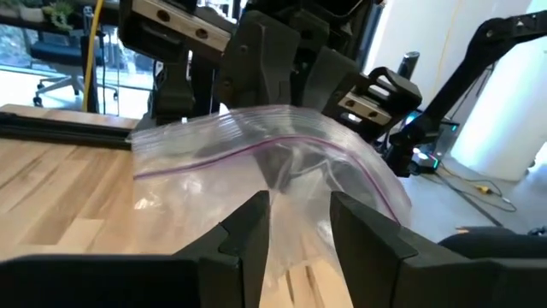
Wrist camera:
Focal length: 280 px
Query: When you look at this photo, can you tell me which of the two, pixel (198, 250) or pixel (443, 174), is positioned farther away from the camera that took it?
Result: Looking at pixel (198, 250) and pixel (443, 174), the one further back is pixel (443, 174).
Query: Less than 1 m from the camera: is that where pixel (449, 198) is? Answer yes or no.
Result: no
Query: At what distance from the camera does pixel (460, 51) appear?
Result: Looking through the camera, pixel (460, 51) is about 2.80 m away.
Query: Does pixel (473, 191) lie farther from the camera than pixel (103, 213)? Answer yes or no.
Result: yes
Query: Is pixel (344, 26) nearer than 0.37 m to the camera or not? Answer yes or no.
Result: yes
